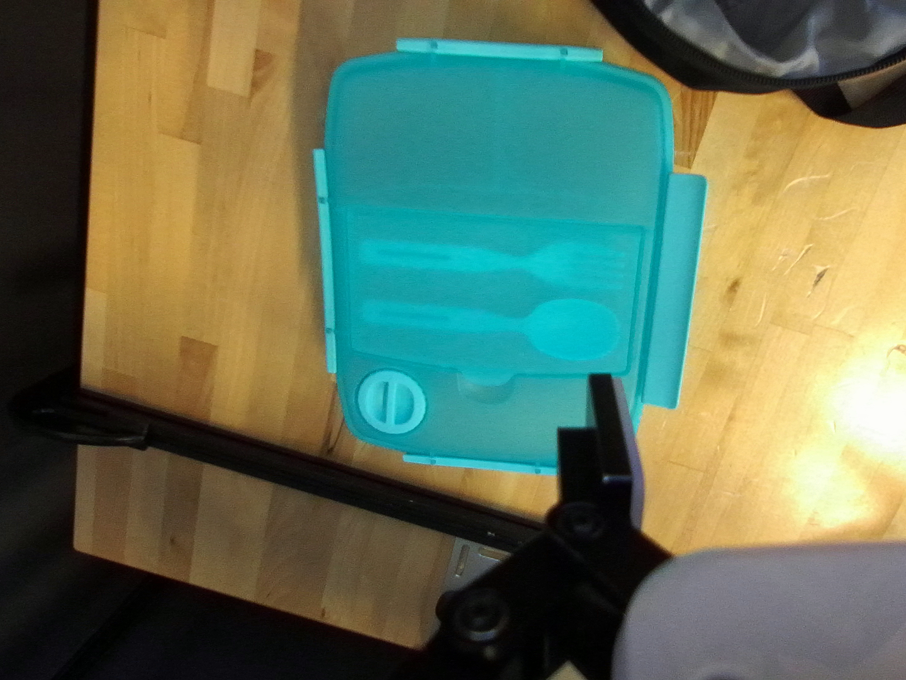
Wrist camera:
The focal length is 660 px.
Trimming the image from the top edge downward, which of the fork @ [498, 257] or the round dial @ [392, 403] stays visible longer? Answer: the round dial
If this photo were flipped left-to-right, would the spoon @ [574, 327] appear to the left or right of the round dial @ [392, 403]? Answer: left
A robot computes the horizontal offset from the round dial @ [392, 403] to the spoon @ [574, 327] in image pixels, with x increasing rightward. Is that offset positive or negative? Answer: positive
